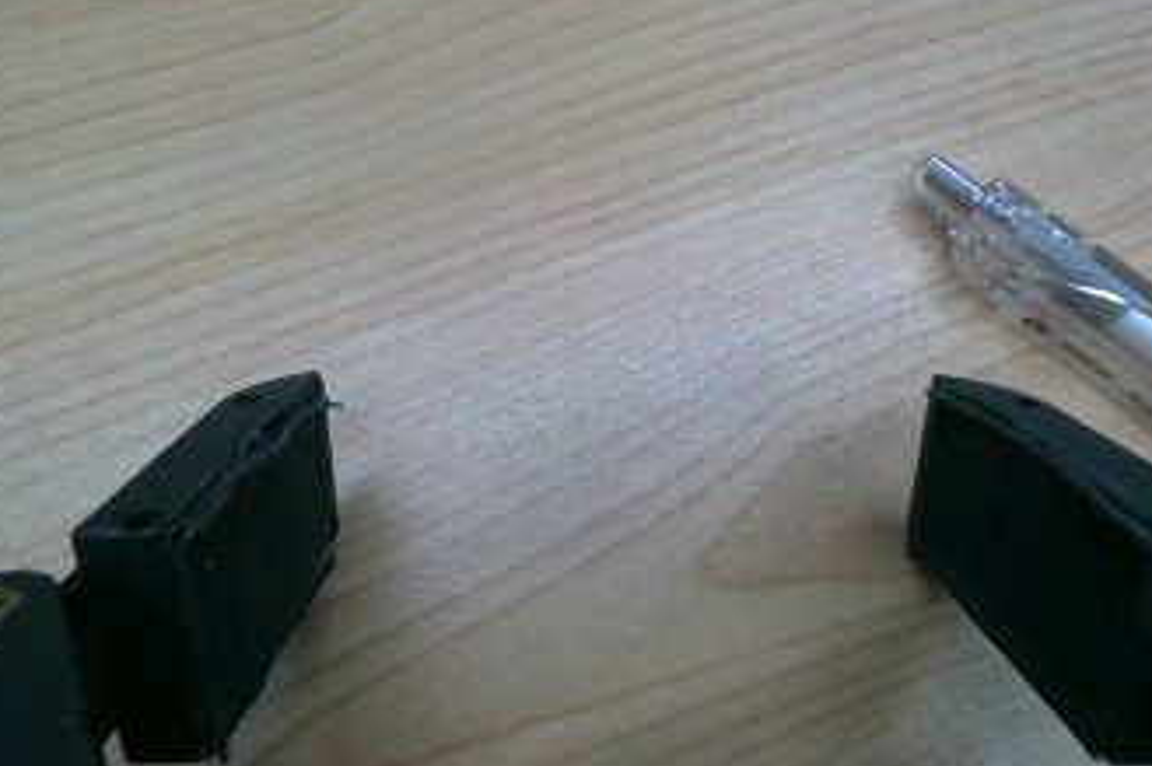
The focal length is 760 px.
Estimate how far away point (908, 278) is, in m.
0.123
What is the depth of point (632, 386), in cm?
11.4
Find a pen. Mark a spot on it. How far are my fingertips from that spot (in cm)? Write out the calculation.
Where the fingertips would meet: at (614, 425), depth ≈ 11.4 cm
Pen: at (1062, 292), depth ≈ 11.3 cm
Ahead = object depth - fingertip depth = 11.3 - 11.4 = -0.1 cm
Right of the fingertips ≈ 6.7 cm
Down from the fingertips ≈ -2.0 cm
Distance = sqrt(ahead^2 + right^2 + down^2) = sqrt((-0.1)^2 + 6.7^2 + (-2.0)^2) = 7.0 cm
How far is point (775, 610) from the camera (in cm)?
9.9
